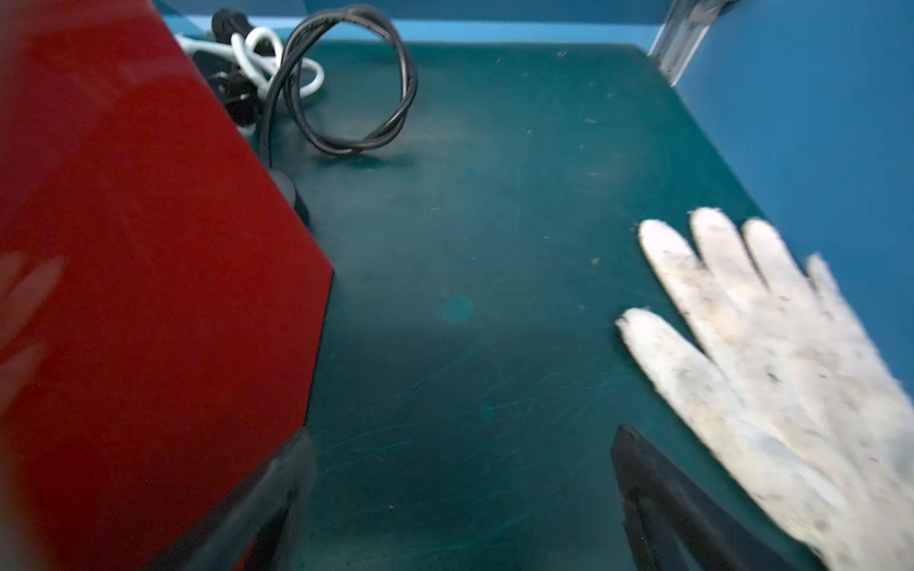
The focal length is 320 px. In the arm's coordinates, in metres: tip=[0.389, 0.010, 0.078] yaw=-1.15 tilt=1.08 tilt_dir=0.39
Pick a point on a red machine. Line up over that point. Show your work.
Red machine: pixel (169, 336)
Spot straight below the gripper: (451, 479)
Error right in the picture ~ -0.084 m
Error up in the picture ~ 0.025 m
Picture right, in the arm's axes = (cos(yaw), sin(yaw)) = (cos(-1.15), sin(-1.15)) = (0.408, -0.913)
Picture up, in the arm's axes = (-sin(yaw), cos(yaw)) = (0.913, 0.408)
Move = error right * picture right + error up * picture up = -0.084 * (0.408, -0.913) + 0.025 * (0.913, 0.408) = (-0.011, 0.087) m
Goal = tip + move = (0.389, 0.010) + (-0.011, 0.087) = (0.378, 0.097) m
Length of the move = sqrt((-0.011)**2 + 0.087**2) = 0.088 m
Lined up already (within 0.02 m)? 0.088 >= 0.02, so no
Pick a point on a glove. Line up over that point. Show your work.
Glove: pixel (788, 397)
Spot straight below the gripper: (451, 479)
Error right in the picture ~ 0.179 m
Error up in the picture ~ 0.036 m
Picture right, in the arm's axes = (cos(yaw), sin(yaw)) = (cos(-1.15), sin(-1.15)) = (0.408, -0.913)
Picture up, in the arm's axes = (-sin(yaw), cos(yaw)) = (0.913, 0.408)
Move = error right * picture right + error up * picture up = 0.179 * (0.408, -0.913) + 0.036 * (0.913, 0.408) = (0.106, -0.149) m
Goal = tip + move = (0.389, 0.010) + (0.106, -0.149) = (0.495, -0.139) m
Length of the move = sqrt(0.106**2 + (-0.149)**2) = 0.183 m
Lined up already (within 0.02 m)? 0.183 >= 0.02, so no
